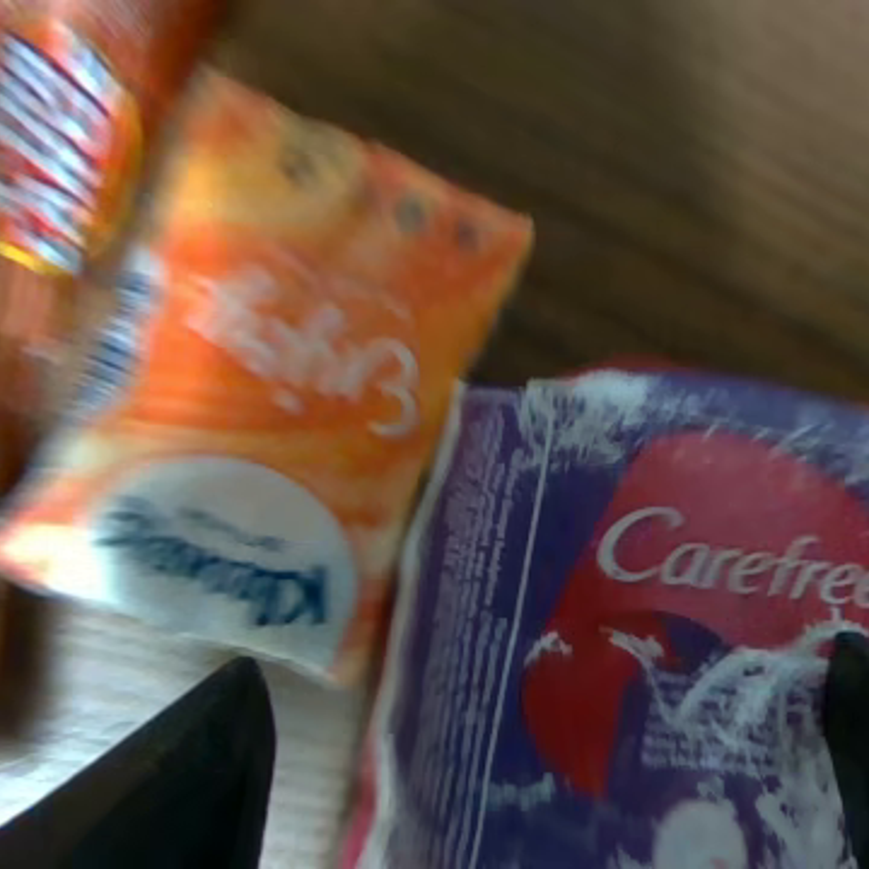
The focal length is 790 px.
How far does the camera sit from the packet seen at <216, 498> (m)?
0.097

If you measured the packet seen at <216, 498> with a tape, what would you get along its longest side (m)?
0.070

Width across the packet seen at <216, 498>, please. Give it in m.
0.042

